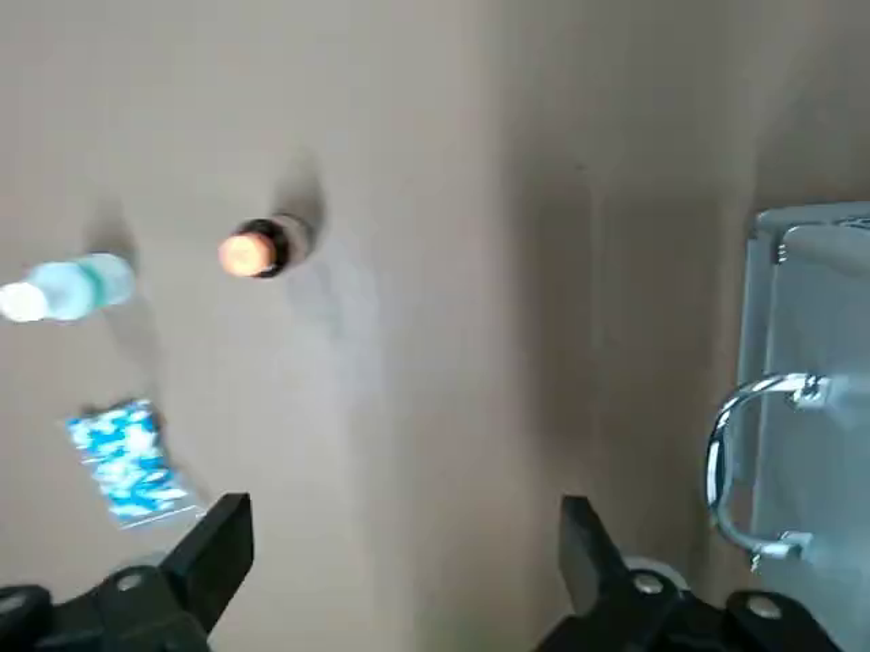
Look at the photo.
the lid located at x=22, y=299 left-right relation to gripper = left
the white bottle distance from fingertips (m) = 0.38
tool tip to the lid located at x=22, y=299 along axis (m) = 0.23
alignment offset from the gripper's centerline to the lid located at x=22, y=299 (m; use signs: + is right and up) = -0.30, 0.05
